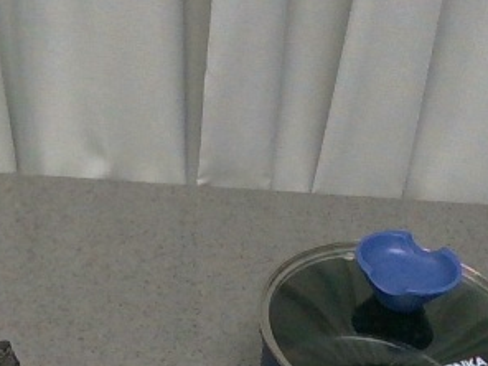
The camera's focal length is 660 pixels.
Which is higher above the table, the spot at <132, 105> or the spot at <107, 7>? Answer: spot at <107, 7>
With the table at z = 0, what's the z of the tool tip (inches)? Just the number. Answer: 11
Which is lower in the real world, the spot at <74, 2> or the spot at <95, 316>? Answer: spot at <95, 316>
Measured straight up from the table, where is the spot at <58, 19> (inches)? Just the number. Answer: 7
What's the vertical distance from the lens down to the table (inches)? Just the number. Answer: 14
